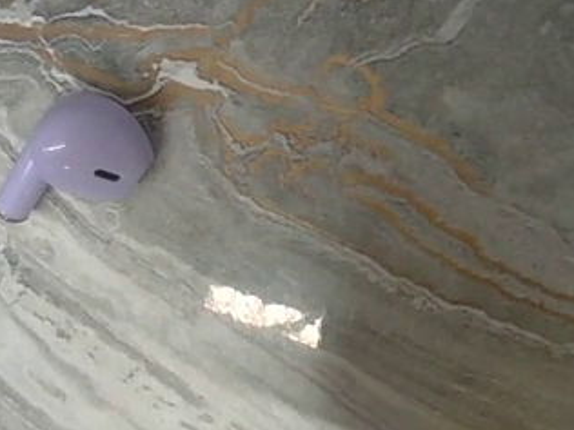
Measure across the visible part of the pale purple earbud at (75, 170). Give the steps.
Actual span ≈ 1.4 cm
Endpoints: (31, 139), (116, 199)
Apparent span = sqrt((116 - 31)^2 + (199 - 139)^2) = 104 px
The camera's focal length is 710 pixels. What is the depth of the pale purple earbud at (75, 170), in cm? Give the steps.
Distance = focal length * actual span / apparent span = 710 * 1.4 / 104 = 9.6 cm
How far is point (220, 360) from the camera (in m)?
0.111
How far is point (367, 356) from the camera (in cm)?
10.0
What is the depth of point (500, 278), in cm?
9.0
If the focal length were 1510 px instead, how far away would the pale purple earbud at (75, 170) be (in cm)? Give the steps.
Distance = focal length * actual span / apparent span = 1510 * 1.4 / 104 = 20.3 cm
